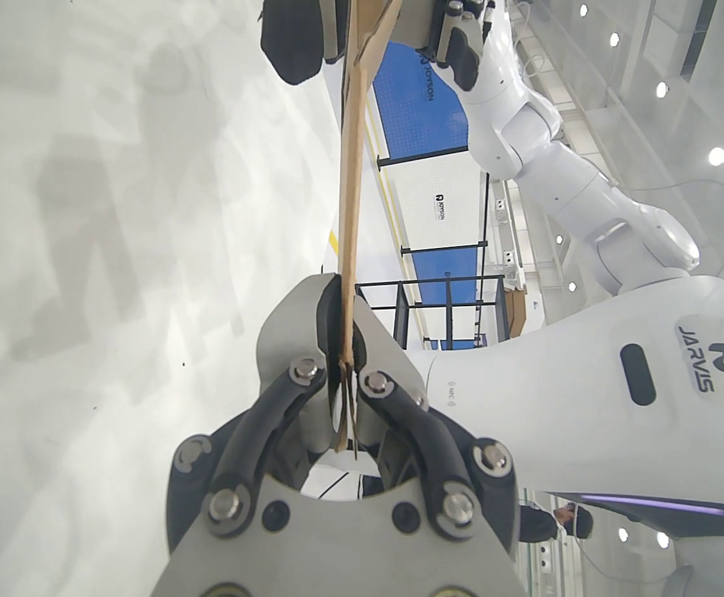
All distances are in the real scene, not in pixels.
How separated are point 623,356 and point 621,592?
231.98 inches

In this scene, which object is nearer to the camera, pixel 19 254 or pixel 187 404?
pixel 19 254

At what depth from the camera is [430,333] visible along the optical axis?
193.68 inches

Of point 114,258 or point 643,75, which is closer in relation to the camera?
point 114,258

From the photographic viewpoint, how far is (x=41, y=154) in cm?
14.1

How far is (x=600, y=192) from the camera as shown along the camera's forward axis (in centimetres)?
45.5

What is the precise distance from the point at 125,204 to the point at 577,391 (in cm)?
48.1

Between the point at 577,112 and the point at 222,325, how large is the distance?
21.372 ft

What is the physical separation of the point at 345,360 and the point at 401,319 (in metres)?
2.130

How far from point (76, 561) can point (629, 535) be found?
590.3 cm

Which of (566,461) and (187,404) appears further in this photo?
(566,461)

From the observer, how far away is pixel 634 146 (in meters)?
4.145

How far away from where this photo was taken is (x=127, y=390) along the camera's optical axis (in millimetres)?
185

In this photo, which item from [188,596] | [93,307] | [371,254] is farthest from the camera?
[371,254]

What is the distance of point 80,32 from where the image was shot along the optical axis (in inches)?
6.14

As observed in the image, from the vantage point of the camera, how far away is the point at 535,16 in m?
4.910

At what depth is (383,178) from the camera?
3.499 metres

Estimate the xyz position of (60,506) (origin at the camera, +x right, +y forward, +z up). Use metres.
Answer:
(-0.161, 0.140, -0.112)

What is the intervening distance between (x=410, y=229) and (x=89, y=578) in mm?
3997

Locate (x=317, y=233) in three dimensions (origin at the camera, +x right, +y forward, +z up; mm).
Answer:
(-74, 510, 108)

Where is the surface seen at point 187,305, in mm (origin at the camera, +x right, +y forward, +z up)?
(-142, 239, -5)

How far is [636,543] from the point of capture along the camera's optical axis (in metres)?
3.671

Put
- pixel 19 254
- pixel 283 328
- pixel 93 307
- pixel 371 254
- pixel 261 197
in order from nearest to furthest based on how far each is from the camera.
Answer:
pixel 283 328
pixel 19 254
pixel 93 307
pixel 261 197
pixel 371 254
